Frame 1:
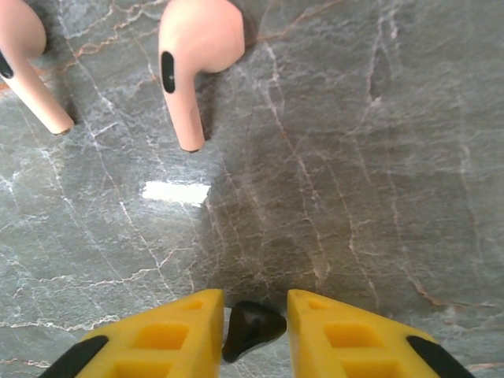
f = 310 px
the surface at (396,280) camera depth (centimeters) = 8.0
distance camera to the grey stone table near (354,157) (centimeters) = 7.0
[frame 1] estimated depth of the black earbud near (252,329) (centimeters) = 8.5
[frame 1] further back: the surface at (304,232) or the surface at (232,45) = surface at (304,232)
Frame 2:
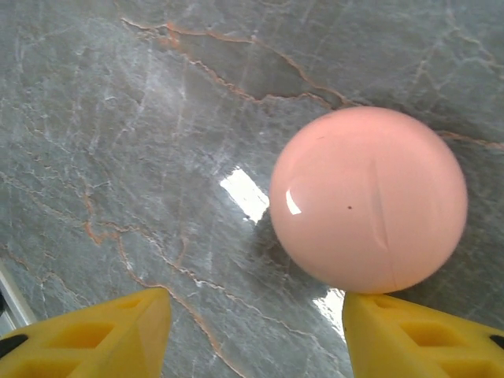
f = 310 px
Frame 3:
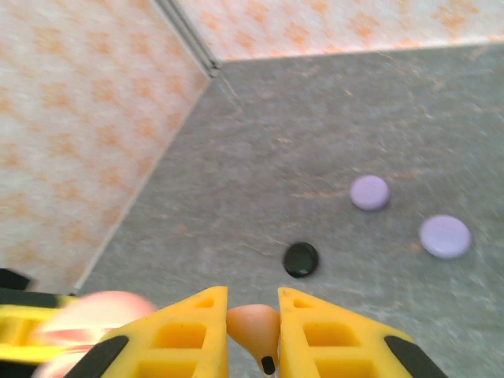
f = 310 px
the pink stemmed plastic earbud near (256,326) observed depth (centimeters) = 8.6
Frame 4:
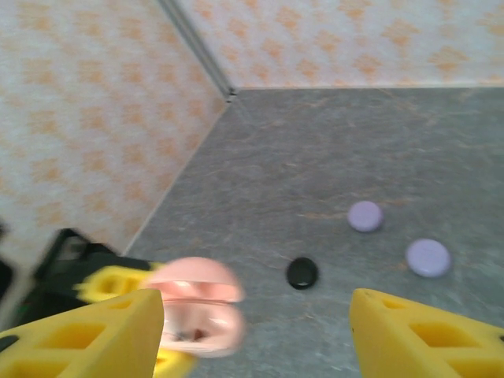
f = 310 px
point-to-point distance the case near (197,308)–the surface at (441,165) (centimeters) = 45.9
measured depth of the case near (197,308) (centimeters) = 14.8
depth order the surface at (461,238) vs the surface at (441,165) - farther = surface at (441,165)
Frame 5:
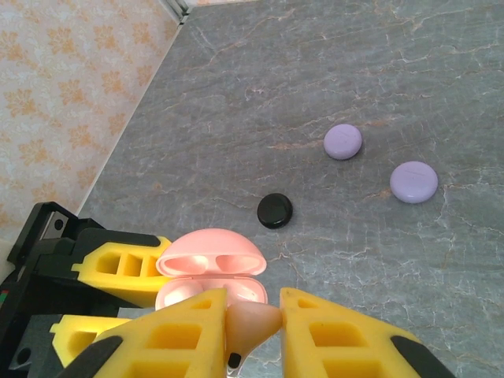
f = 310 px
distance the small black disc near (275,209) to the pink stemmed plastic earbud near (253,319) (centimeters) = 32.2
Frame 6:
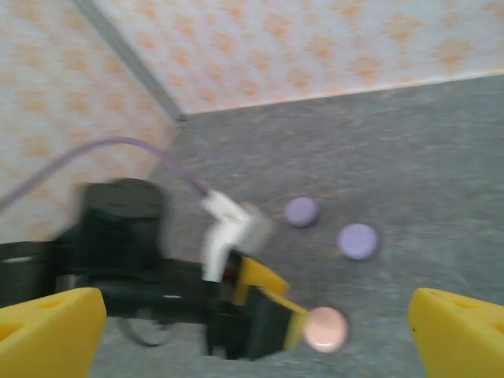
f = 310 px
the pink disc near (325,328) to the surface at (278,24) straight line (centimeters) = 53.6
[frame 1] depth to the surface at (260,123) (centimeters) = 7.2
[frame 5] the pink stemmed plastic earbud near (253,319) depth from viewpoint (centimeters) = 8.7
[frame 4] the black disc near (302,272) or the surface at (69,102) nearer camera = black disc near (302,272)
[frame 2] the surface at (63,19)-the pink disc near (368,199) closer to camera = pink disc near (368,199)
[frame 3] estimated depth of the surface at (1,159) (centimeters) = 54.1
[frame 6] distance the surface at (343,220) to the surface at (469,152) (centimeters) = 19.6
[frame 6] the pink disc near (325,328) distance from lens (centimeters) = 35.5
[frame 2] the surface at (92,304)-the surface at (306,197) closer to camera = surface at (306,197)
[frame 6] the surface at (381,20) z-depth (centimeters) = 51.1
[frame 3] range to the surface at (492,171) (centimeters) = 36.9
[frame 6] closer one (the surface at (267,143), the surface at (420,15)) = surface at (420,15)
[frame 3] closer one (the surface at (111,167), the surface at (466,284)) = surface at (466,284)
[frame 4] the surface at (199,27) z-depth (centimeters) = 78.5
